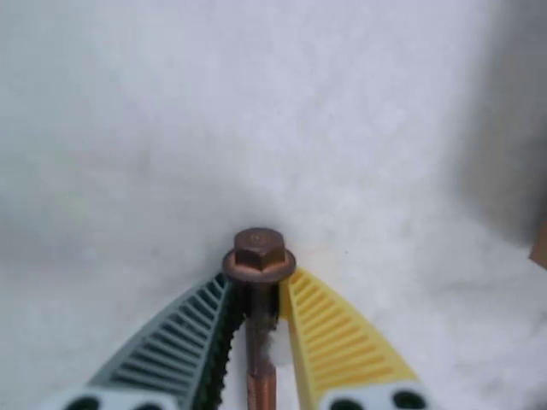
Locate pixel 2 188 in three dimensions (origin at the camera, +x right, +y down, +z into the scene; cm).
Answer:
(-8.6, -0.6, 12.2)

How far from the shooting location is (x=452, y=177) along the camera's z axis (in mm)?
119

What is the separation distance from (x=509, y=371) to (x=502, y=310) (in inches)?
1.01

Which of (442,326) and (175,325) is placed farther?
(442,326)

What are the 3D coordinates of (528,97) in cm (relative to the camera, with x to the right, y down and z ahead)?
(7.4, -3.2, 11.3)

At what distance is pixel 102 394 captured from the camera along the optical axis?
0.076m

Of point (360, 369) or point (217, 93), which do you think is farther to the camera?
point (217, 93)

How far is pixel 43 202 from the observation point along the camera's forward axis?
12.3 centimetres

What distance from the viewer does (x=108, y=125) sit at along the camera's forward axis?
0.116 m

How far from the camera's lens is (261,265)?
0.111 m

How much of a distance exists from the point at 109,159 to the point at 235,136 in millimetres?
39

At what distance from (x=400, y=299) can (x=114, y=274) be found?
9.7 centimetres

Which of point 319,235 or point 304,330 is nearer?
point 304,330

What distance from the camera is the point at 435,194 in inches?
4.76

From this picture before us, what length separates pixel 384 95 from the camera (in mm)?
113

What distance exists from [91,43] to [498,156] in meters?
0.124

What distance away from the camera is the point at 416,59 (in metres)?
0.110

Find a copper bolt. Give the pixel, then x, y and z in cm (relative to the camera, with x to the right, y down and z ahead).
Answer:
[259,254], at (-0.4, 1.4, 11.0)
